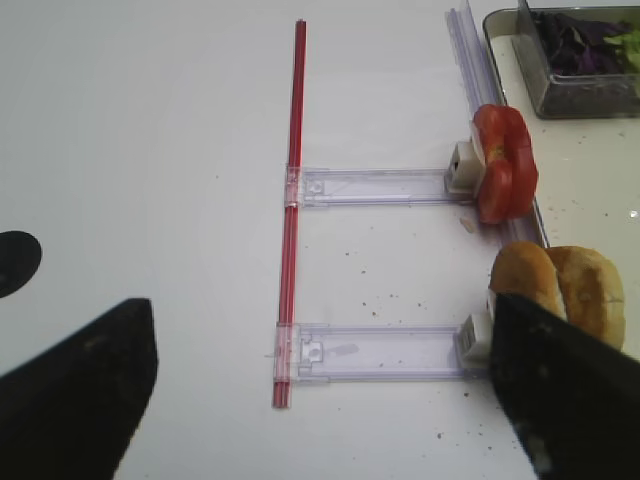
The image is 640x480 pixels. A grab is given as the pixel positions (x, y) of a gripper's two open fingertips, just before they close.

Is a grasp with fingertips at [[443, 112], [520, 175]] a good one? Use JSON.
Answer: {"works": false, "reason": "finger_hits_object"}

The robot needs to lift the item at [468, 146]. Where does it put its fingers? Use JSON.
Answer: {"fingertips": [[429, 170], [544, 167]]}

